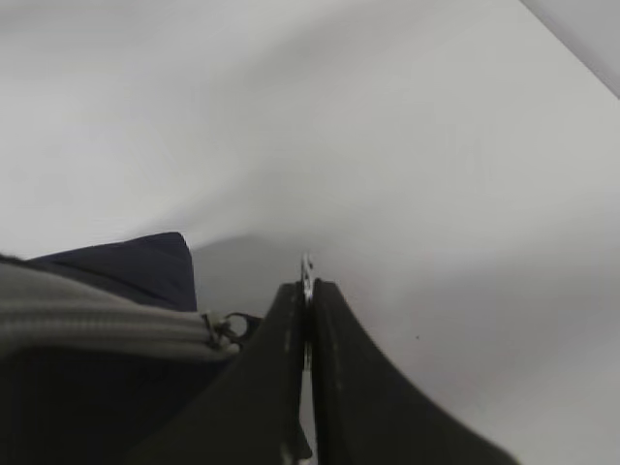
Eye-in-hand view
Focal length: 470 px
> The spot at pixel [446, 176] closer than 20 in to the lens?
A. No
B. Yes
B. Yes
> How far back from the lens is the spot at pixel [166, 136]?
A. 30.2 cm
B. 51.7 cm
A. 30.2 cm
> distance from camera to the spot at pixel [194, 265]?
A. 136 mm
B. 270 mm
B. 270 mm
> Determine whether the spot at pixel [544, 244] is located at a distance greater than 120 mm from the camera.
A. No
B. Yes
B. Yes
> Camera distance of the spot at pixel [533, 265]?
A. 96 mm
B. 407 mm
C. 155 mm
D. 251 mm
D. 251 mm
